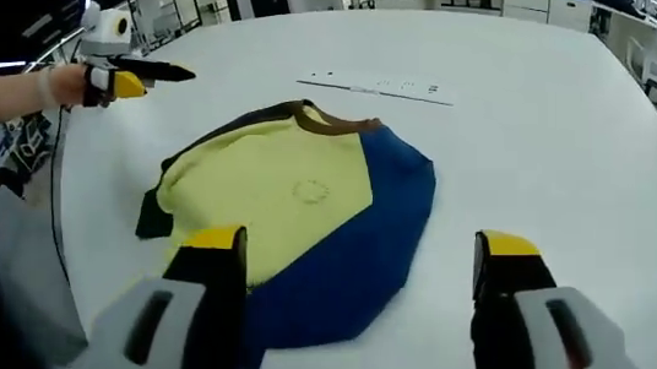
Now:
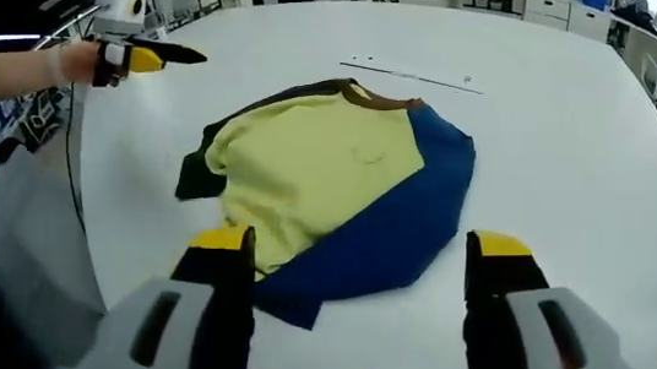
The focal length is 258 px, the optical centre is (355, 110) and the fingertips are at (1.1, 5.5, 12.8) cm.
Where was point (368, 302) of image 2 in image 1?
[316, 351]
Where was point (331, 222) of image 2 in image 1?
[268, 271]
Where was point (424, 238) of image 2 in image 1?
[376, 281]
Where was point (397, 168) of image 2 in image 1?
[346, 204]
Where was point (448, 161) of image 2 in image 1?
[403, 191]
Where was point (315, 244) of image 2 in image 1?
[254, 294]
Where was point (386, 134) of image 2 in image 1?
[336, 163]
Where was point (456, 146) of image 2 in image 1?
[414, 172]
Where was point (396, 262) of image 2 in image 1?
[345, 309]
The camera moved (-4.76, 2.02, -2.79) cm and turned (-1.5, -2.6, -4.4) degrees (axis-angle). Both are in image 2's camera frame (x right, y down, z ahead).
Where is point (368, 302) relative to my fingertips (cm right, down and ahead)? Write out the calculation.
In image 1: (316, 351)
Lens distortion: too large to triangulate
Depth ≈ 15.8 cm
Right of the camera ≈ 1.0 cm
Down from the camera ≈ 14.6 cm
From the fingertips = (right, down, depth) - fingertips = (1.0, 14.6, 15.8) - (1.1, 5.5, 12.8) = (-0.1, 9.1, 3.0) cm
Between the fingers? no
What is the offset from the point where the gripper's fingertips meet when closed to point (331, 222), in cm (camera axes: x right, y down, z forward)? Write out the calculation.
In image 1: (268, 271)
Lens distortion: too large to triangulate
Depth ≈ 18.6 cm
Right of the camera ≈ -1.9 cm
Down from the camera ≈ 8.6 cm
From the fingertips = (right, down, depth) - fingertips = (-1.9, 8.6, 18.6) - (1.1, 5.5, 12.8) = (-3.0, 3.1, 5.8) cm
Between the fingers? no
